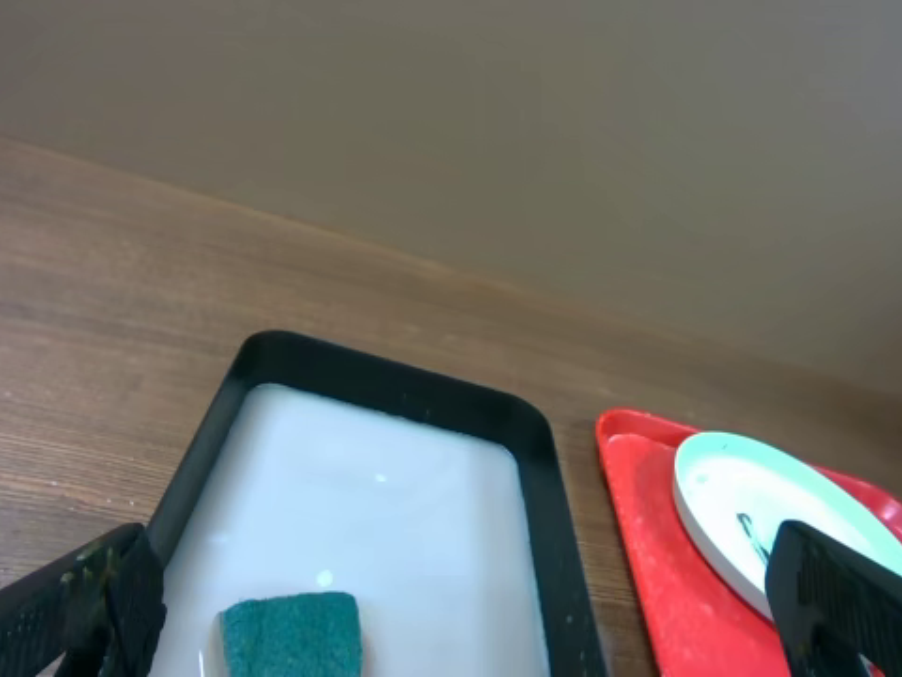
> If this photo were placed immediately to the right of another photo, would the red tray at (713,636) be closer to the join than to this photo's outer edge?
no
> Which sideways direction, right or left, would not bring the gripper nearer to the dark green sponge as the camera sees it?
right
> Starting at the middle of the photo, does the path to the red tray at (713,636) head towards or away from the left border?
away from
